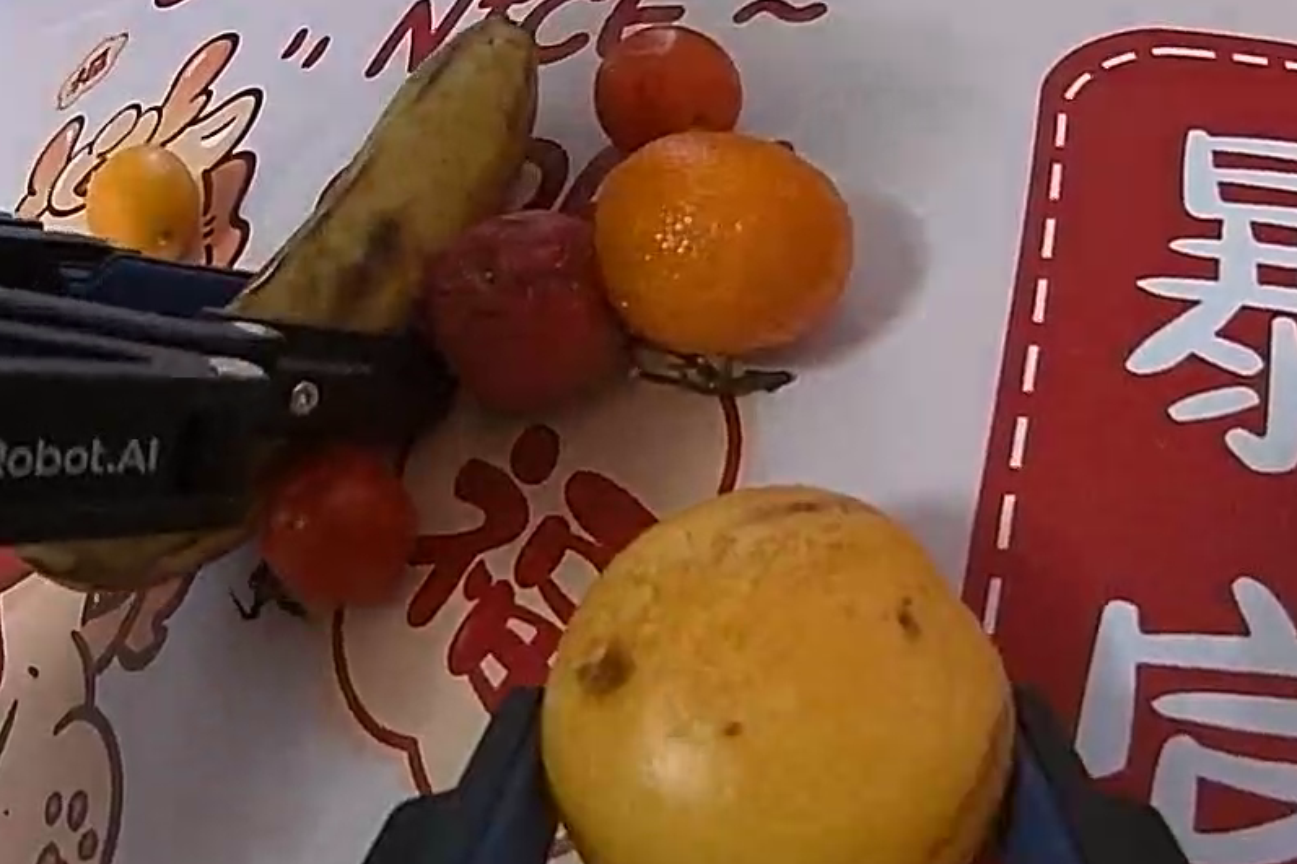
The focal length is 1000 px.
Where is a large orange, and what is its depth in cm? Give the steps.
Location: (720, 236)
Opposite edges: (596, 244), (851, 244)
Apparent size = 851 - 596 = 255 px
True size: about 4.0 cm
Distance = focal length * true size / apparent size = 1000 * 4.0 / 255 = 15.7 cm
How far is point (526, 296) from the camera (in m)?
0.155
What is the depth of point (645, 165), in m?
0.151
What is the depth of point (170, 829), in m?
0.152
